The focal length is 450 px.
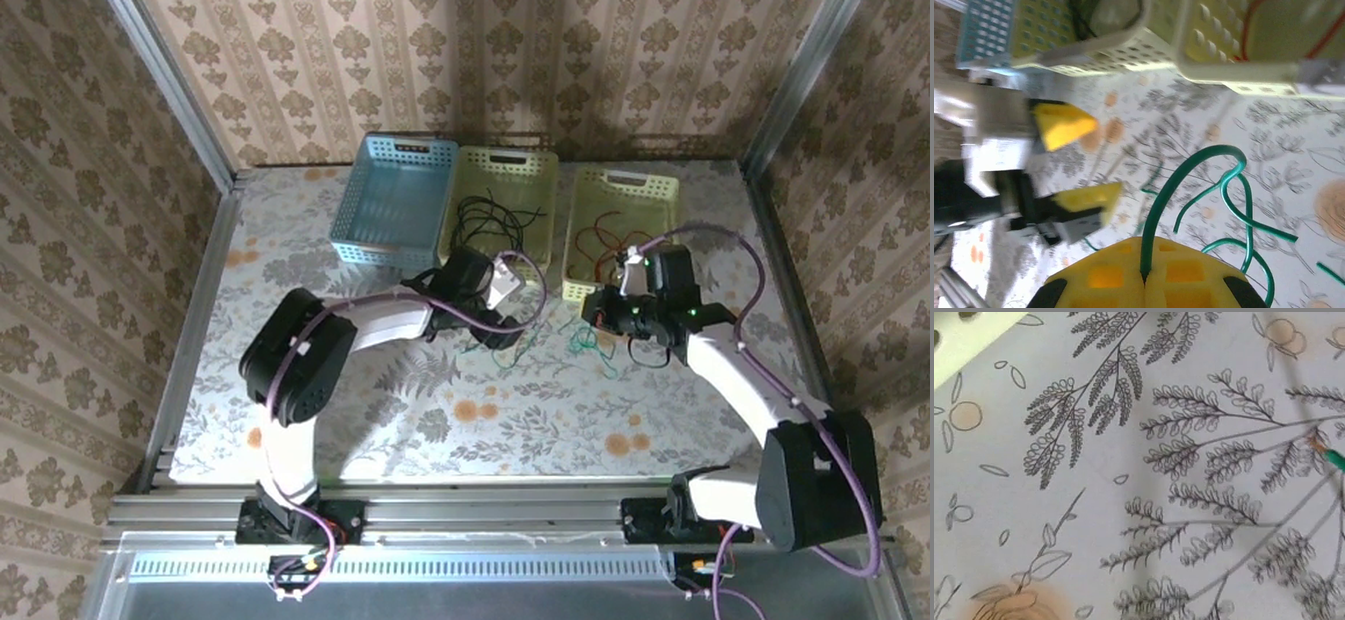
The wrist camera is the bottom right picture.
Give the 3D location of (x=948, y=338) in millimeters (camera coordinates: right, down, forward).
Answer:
(-48, -32, 116)

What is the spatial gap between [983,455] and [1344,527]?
105 millimetres

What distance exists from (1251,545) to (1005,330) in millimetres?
94

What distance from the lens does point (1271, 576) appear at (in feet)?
0.406

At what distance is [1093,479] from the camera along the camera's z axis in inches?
5.07

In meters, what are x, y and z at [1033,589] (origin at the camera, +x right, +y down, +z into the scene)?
(-0.029, 0.033, 0.121)

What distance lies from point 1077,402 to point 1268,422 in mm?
57

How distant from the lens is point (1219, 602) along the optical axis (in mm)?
122

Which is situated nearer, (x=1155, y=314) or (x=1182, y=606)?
(x=1182, y=606)

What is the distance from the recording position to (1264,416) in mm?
135

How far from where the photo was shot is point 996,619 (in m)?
0.119

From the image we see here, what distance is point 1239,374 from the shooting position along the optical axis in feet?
0.454

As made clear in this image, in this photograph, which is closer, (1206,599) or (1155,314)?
(1206,599)

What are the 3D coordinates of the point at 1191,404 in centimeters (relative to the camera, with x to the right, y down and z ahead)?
(1.5, -1.8, 13.6)

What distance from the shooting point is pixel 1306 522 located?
128 mm

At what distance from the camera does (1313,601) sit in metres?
0.122

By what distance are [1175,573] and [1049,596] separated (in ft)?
0.113

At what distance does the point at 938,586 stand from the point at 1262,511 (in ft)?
0.300

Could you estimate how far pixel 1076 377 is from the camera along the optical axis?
136mm

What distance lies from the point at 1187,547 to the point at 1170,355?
0.058 m
